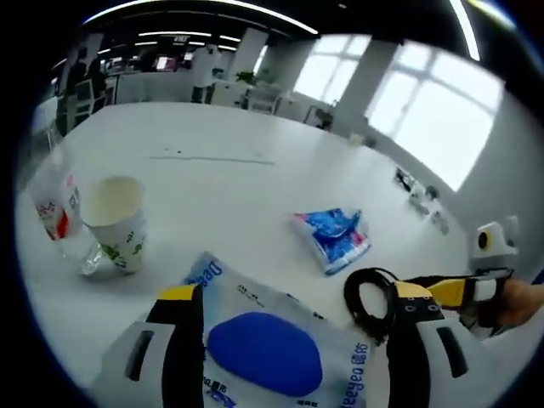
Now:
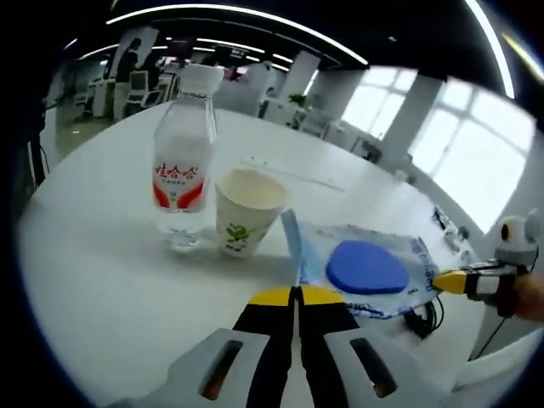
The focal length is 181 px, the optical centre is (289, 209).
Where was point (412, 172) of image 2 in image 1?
[370, 135]
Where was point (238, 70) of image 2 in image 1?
[185, 56]
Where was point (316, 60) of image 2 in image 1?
[264, 36]
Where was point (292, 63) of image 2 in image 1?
[240, 42]
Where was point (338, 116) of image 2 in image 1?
[289, 87]
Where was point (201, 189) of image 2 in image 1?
[67, 216]
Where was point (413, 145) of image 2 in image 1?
[369, 108]
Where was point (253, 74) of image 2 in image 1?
[196, 60]
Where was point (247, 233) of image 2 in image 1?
[115, 250]
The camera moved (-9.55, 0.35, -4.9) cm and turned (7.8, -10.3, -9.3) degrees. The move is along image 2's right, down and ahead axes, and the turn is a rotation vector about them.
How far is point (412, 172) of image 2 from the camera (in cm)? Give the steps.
In image 1: (370, 135)
Lens distortion: too large to triangulate
Depth by eye ~ 222.8 cm
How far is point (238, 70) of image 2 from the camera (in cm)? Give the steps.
In image 1: (185, 56)
Lens distortion: too large to triangulate
Depth by eye ~ 238.5 cm
